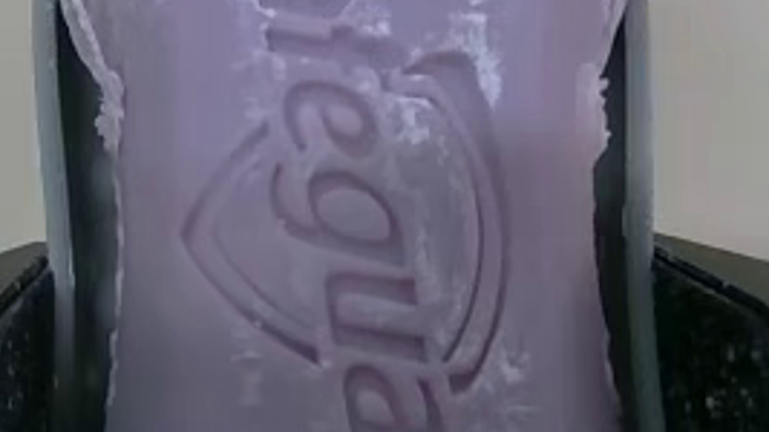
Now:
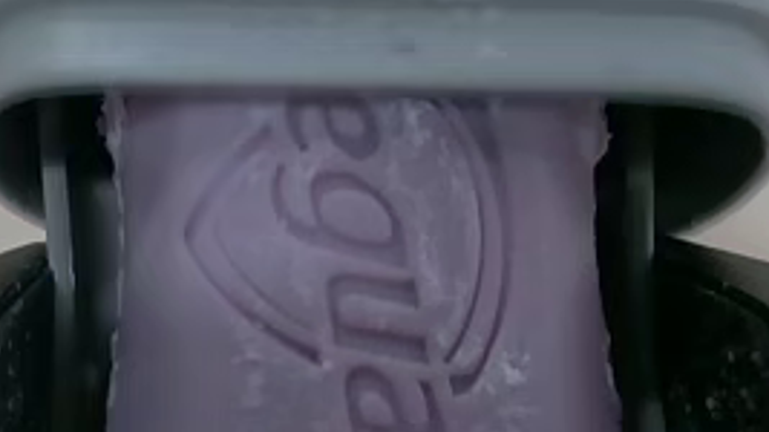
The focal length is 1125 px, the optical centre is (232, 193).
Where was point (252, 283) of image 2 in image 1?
moved
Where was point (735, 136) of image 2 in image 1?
moved
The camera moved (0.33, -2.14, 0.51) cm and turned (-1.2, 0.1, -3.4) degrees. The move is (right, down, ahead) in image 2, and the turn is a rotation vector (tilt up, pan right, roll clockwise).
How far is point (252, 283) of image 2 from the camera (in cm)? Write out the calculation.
In image 1: it moved, so can't triangulate
Depth ≈ 7.3 cm
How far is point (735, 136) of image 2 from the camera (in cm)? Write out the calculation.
In image 1: it moved, so can't triangulate
Depth ≈ 7.6 cm
